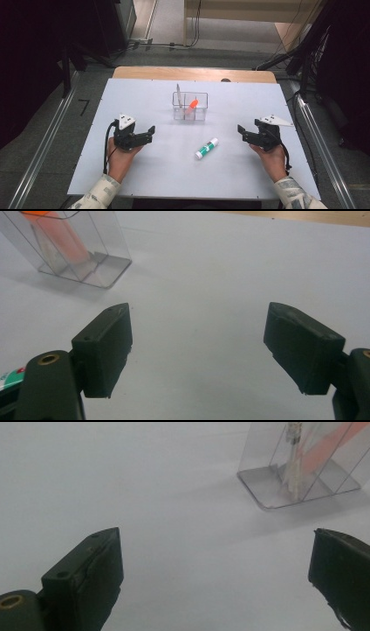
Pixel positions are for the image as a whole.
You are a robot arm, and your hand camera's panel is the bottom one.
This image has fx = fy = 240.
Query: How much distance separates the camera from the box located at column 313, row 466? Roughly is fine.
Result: 20 centimeters
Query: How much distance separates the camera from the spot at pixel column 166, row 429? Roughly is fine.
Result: 30 centimeters
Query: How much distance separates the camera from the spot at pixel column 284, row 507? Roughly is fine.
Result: 23 centimeters
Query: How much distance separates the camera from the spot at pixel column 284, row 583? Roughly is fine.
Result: 18 centimeters
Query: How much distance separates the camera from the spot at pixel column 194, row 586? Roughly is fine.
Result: 17 centimeters
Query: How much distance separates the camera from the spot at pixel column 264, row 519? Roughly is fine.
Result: 22 centimeters
